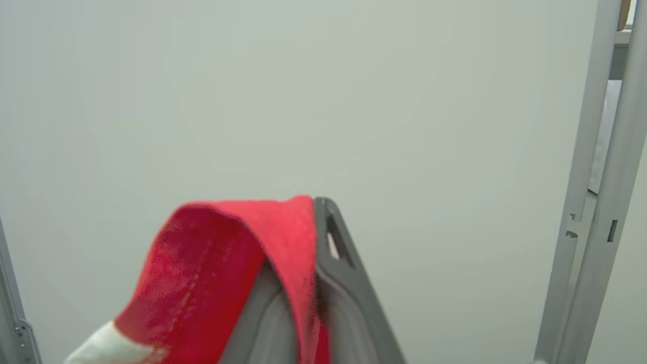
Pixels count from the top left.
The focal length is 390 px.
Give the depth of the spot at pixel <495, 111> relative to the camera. 0.563 m
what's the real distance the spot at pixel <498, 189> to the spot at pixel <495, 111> 0.116 m
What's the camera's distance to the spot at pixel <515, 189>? 0.591 m
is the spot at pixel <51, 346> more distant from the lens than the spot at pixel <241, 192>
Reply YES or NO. YES
